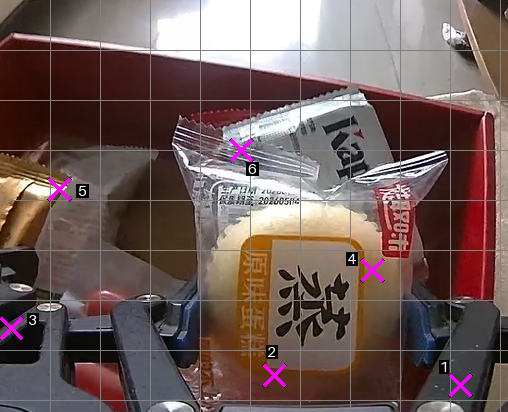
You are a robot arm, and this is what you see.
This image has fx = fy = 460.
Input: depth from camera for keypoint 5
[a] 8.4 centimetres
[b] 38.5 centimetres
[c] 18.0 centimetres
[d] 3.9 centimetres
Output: [c]
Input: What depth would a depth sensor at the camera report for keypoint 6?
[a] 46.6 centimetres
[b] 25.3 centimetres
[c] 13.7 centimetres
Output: [c]
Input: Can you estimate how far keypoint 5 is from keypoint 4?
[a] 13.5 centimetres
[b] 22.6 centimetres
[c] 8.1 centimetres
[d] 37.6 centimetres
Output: [a]
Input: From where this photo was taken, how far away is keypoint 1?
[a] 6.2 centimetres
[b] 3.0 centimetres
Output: [a]
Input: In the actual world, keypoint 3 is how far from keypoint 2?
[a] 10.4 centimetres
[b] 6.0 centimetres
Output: [b]
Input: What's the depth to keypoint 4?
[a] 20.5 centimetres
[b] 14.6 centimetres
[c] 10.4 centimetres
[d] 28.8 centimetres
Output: [c]
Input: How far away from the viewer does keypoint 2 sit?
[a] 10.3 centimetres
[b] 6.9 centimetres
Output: [a]
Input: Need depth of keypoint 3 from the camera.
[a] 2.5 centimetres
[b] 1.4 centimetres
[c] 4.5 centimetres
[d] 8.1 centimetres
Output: [d]
